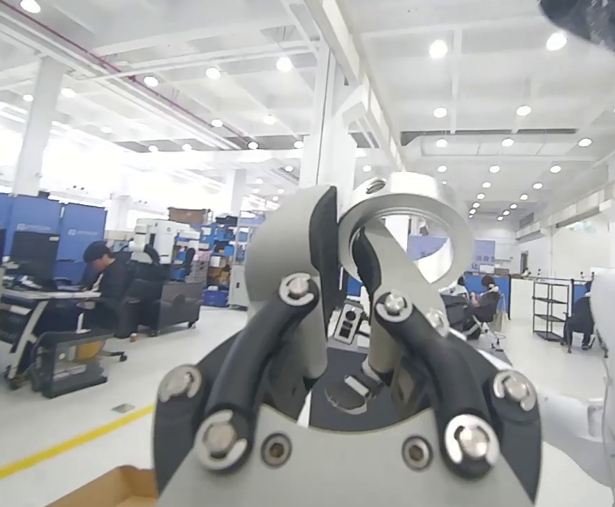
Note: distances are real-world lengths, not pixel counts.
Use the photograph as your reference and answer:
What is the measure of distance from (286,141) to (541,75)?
15.741 feet

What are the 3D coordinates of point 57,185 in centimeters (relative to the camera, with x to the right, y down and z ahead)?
(-472.4, -127.2, 649.9)

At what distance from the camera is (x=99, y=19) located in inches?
176.66

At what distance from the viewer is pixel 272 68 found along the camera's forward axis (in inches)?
194.84

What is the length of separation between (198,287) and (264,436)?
5094 mm

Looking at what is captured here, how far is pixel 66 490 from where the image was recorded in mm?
1726

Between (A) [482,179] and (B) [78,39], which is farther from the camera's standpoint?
(A) [482,179]

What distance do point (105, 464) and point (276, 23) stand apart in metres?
4.458

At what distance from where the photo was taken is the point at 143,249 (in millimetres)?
4448

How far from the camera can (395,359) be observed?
8.7cm

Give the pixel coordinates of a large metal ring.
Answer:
[409, 224]

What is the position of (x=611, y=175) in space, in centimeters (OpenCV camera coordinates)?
(631.0, -157.7, 595.3)

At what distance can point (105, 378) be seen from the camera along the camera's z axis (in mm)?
3066

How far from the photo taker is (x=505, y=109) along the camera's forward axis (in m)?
5.171

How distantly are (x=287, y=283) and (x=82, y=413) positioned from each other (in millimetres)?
3081

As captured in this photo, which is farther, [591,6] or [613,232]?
[613,232]

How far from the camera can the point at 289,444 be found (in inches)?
2.59

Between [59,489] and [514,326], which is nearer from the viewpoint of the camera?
[59,489]
